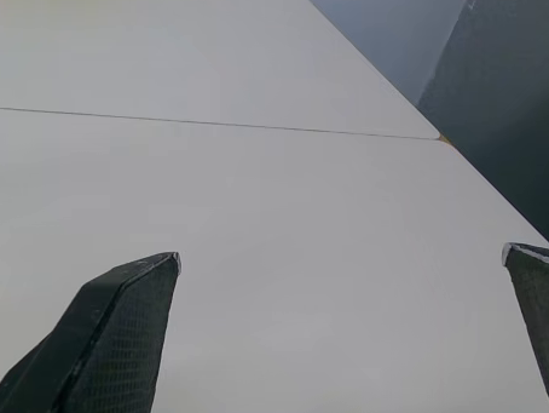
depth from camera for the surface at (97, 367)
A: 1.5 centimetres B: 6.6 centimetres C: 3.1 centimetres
B

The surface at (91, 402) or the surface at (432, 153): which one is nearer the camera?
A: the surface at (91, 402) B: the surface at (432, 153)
A

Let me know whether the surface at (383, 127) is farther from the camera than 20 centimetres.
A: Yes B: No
A

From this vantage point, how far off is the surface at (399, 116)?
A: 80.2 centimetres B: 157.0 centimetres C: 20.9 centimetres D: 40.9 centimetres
D

